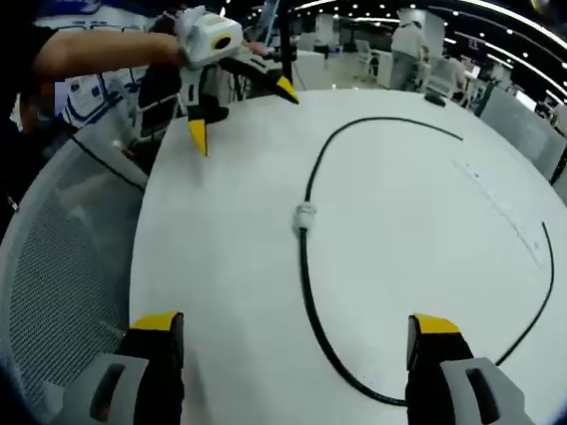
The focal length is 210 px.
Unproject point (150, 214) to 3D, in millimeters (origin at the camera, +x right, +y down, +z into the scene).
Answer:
(-192, 3, 261)

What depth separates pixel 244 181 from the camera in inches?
11.89

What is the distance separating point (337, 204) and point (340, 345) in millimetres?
172

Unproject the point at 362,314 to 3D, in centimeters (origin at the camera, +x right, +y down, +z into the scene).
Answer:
(7.4, 9.6, 17.2)

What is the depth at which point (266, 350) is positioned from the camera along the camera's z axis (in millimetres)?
153

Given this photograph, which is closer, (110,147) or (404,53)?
(110,147)

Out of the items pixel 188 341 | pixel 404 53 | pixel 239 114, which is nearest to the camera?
pixel 188 341

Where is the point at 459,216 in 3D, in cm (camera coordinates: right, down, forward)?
(27.6, 0.6, 24.7)

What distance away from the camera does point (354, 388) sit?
12.5cm

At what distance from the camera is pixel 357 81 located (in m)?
3.742

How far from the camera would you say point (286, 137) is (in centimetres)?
38.9

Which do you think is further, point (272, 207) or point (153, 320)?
point (272, 207)

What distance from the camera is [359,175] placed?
0.309m

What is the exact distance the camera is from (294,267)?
209mm

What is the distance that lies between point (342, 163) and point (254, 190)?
0.151 meters

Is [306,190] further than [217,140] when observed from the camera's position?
No

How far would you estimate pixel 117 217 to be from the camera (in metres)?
0.245

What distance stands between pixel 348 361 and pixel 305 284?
8.5cm

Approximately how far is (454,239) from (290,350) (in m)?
0.253

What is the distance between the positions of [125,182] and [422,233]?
1.520ft

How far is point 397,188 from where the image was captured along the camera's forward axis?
28.8cm

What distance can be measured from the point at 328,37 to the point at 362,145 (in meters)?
5.598

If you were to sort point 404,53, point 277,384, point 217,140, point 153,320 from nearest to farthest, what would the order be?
point 153,320 → point 277,384 → point 217,140 → point 404,53
